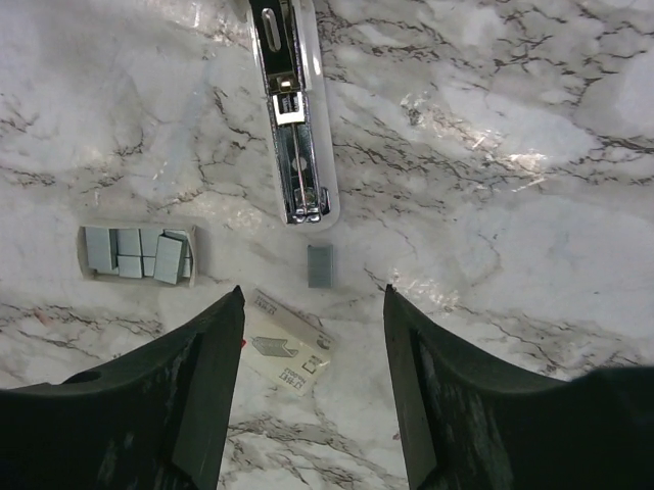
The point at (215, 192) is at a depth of 20.1 cm.
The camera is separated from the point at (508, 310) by 21.4 cm.
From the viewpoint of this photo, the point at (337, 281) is 21.3 cm away.
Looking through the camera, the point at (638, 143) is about 18.6 cm away.
